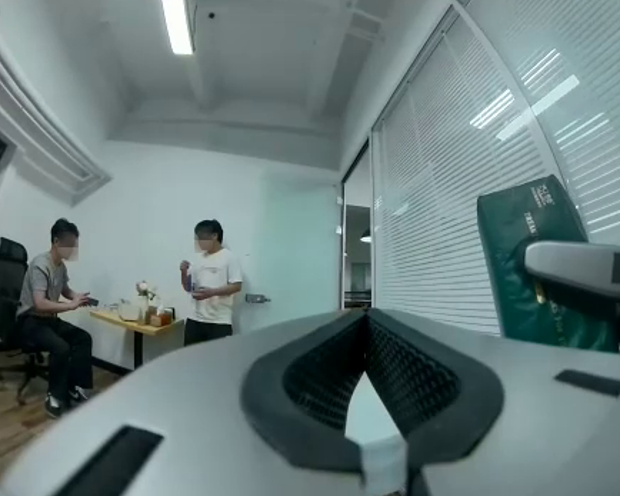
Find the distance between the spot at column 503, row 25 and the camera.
0.29 metres
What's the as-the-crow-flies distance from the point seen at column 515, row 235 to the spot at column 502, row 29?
0.90 metres
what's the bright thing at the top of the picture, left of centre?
a ceiling light
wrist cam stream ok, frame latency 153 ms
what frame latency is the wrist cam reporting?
153 ms
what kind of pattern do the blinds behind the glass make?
thin horizontal stripes
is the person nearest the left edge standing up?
No, that person is sitting down.
